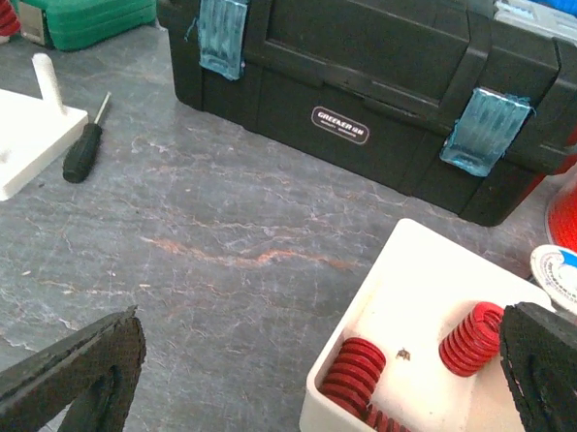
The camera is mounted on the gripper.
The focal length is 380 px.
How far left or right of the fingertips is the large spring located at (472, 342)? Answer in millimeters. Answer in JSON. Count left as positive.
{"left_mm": -103}
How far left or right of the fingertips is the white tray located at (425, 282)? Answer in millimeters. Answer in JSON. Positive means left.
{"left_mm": -84}
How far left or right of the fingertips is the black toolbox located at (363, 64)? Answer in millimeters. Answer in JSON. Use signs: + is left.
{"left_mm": -42}
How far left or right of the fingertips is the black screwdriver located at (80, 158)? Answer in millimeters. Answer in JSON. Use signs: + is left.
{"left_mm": 200}
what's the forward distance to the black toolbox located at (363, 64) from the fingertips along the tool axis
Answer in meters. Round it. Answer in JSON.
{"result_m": 0.27}
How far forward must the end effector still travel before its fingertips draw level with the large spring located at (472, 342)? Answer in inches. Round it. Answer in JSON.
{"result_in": 4}
